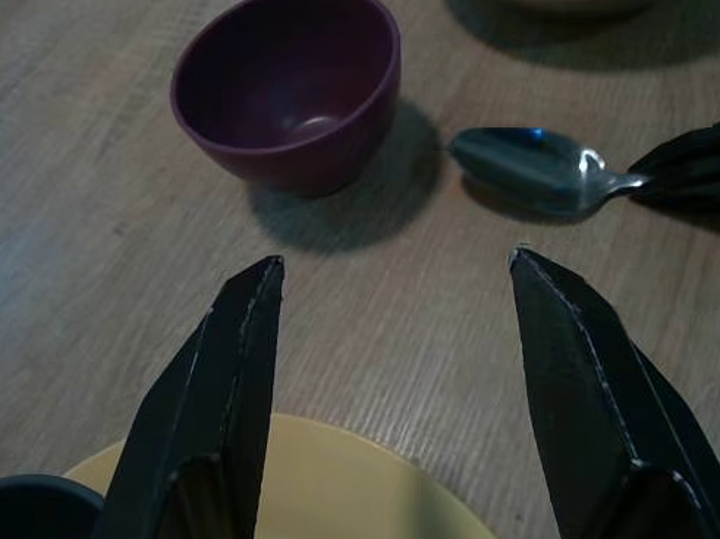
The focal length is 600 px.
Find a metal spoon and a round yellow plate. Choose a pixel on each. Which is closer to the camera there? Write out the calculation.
Metal spoon: pixel (553, 176), depth ≈ 26.2 cm
Round yellow plate: pixel (339, 491), depth ≈ 20.3 cm
Comparison: 20.3 < 26.2
Answer: round yellow plate
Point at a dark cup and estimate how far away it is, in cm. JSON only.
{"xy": [286, 84], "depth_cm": 30.8}
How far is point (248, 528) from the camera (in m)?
0.07
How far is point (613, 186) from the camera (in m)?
0.26
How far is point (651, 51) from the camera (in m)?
0.30
